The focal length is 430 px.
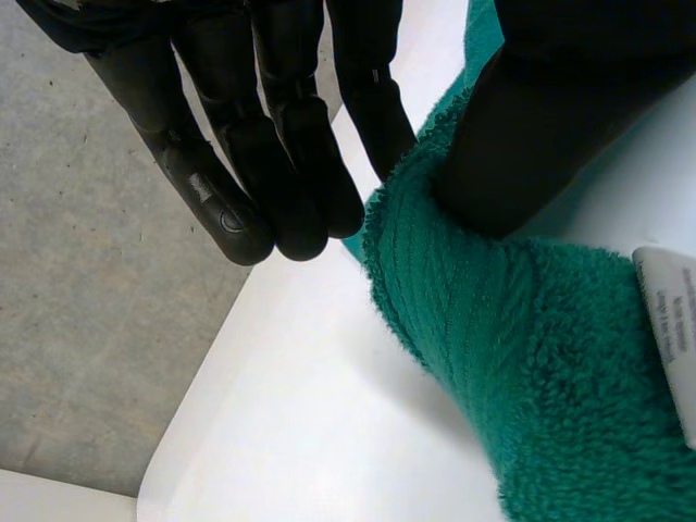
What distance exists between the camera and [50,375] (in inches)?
20.28

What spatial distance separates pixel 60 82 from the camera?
48.5cm

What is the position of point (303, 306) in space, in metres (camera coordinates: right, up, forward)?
(-0.042, -0.039, 0.398)

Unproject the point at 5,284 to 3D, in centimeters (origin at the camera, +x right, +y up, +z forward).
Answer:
(-39.4, -2.3, 48.6)

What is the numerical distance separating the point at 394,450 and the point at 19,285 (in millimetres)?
494

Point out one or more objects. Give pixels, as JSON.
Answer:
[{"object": "white label", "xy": [669, 327]}]

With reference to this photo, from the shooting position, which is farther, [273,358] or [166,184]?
[166,184]

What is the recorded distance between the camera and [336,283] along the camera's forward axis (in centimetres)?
36.6

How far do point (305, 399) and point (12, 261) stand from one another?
406 millimetres

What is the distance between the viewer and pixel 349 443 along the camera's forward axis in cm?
25.1

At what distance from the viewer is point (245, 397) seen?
406mm

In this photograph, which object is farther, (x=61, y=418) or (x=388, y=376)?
(x=61, y=418)

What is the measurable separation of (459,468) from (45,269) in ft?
1.714

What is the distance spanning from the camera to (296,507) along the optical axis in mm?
263

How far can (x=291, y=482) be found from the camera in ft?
0.916

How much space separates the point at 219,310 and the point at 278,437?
1.042 ft

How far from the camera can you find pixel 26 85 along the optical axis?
471 millimetres

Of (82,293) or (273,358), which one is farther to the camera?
(82,293)
